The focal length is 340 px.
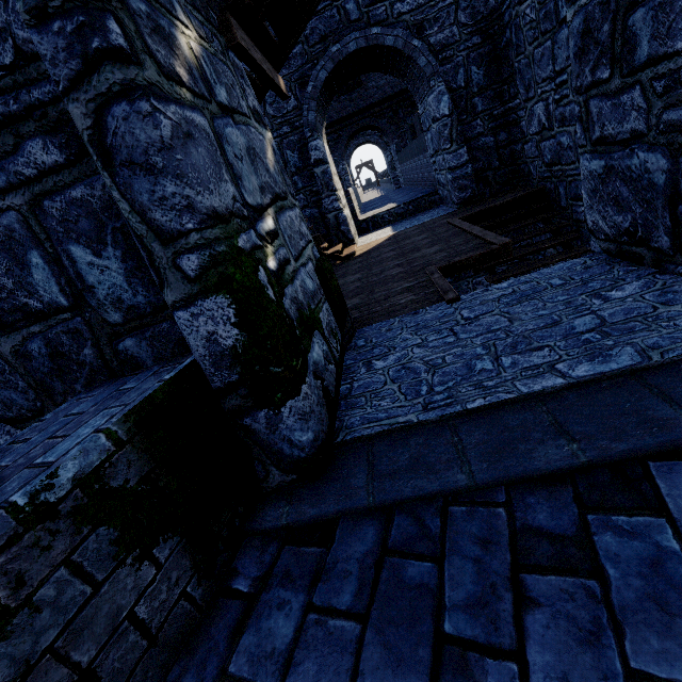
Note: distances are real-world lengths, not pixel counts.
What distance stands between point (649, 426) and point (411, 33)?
30.8 feet

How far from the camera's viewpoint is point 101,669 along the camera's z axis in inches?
51.4

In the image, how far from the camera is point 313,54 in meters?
7.86

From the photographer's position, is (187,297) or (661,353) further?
(661,353)

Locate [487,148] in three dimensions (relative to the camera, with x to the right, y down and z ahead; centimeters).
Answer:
(362, -475, 842)

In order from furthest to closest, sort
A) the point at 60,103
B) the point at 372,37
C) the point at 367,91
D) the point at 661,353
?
the point at 367,91 > the point at 372,37 > the point at 661,353 > the point at 60,103

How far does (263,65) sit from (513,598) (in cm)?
426

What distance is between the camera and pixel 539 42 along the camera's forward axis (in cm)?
612

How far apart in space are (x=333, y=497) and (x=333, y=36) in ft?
31.7

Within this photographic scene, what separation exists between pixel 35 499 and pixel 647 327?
3.35 meters

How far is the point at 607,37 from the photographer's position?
2.60 m

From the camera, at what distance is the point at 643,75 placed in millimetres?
2402

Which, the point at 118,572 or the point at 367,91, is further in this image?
the point at 367,91

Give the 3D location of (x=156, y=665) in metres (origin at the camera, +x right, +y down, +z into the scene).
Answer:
(-0.80, 1.41, 1.48)

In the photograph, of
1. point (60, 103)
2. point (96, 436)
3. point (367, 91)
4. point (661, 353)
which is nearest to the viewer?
point (96, 436)

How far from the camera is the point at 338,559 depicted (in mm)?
1671

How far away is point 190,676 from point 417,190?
14.9m

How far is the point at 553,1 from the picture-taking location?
546 centimetres

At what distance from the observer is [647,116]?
2473 mm

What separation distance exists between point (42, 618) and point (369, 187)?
78643 mm

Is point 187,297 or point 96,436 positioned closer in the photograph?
point 96,436

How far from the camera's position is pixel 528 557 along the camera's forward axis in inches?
55.5

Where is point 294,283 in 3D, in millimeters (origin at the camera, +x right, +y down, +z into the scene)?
(-353, -434, 2594)
